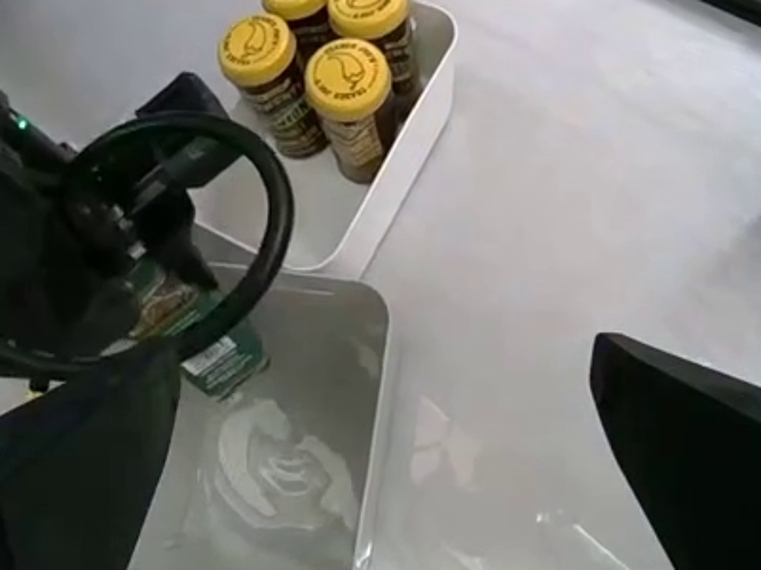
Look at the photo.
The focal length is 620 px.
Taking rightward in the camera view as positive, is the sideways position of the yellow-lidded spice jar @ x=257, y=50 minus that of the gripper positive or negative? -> negative
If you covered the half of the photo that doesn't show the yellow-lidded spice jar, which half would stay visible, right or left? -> left
